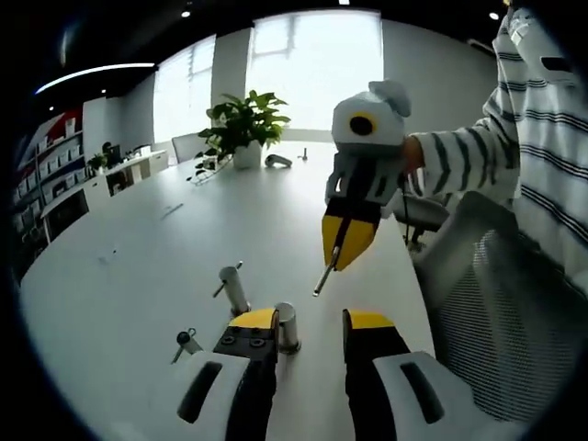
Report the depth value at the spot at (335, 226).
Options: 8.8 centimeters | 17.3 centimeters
17.3 centimeters
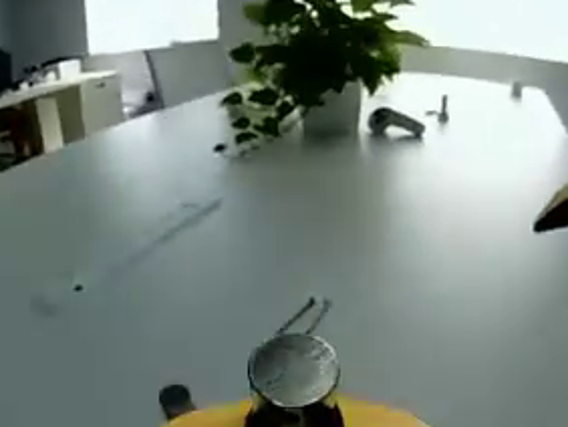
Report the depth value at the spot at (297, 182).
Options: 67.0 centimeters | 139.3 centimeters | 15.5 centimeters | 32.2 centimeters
67.0 centimeters
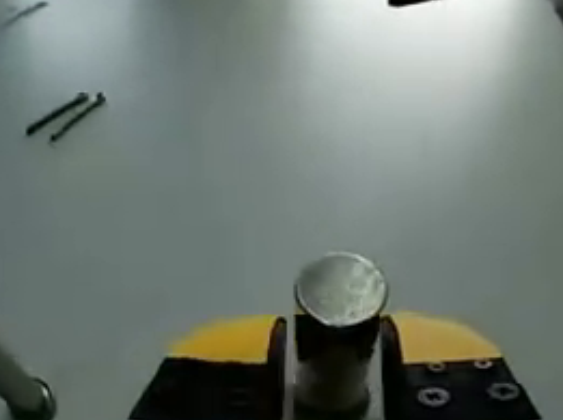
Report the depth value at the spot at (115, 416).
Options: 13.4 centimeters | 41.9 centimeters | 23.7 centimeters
13.4 centimeters
